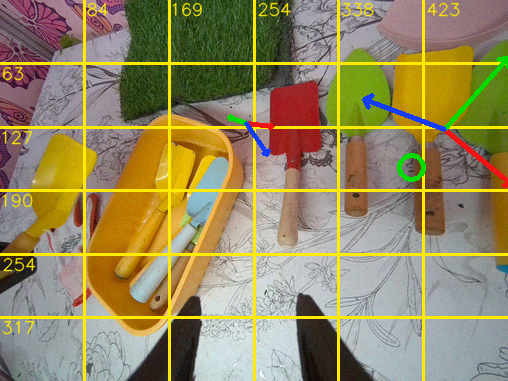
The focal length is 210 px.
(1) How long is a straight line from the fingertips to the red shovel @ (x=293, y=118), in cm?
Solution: 24.3 centimetres.
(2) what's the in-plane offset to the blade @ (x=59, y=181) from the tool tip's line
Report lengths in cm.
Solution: Left: 17.9 centimetres / up: 0.2 centimetres.
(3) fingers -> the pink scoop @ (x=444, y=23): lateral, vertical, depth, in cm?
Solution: Right: 23.1 centimetres / up: 13.7 centimetres / forward: 24.8 centimetres.
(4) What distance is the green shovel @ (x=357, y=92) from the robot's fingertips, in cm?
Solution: 27.0 centimetres.
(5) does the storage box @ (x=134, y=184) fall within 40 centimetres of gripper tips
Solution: Yes.
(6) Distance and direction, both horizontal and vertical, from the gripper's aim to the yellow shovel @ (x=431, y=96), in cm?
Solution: Right: 19.6 centimetres / up: 6.6 centimetres.
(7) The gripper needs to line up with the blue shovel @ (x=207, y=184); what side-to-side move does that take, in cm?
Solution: Left: 5.9 centimetres.
